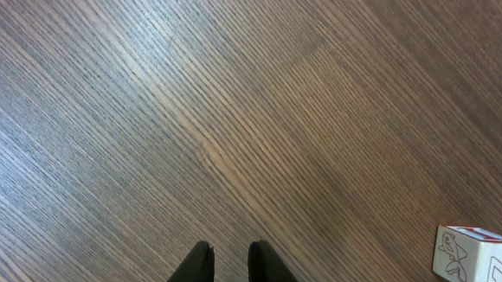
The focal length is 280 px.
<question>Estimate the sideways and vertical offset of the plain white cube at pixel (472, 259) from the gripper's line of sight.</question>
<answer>right 0.129m, then down 0.045m</answer>
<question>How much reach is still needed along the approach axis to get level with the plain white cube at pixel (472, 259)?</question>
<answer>0.040m</answer>
